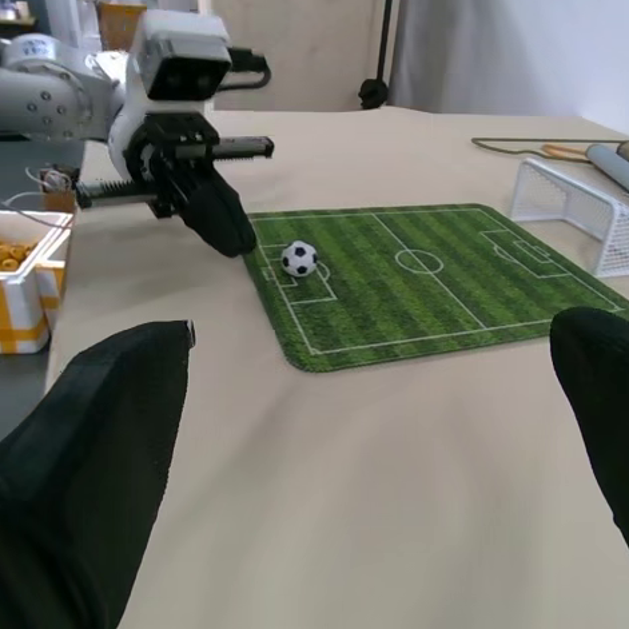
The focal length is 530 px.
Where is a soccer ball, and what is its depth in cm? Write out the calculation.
Position in the image: (299, 261)
Edge pixels: (299, 241), (299, 277)
Size in pixels = 277 - 241 = 36 px
Actual size ≈ 2.2 cm
Distance = focal length · actual size / size in pixels = 530 · 2.2 / 36 = 32.4 cm
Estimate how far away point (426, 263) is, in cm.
36.6
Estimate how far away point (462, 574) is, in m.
0.17
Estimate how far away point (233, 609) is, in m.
0.16
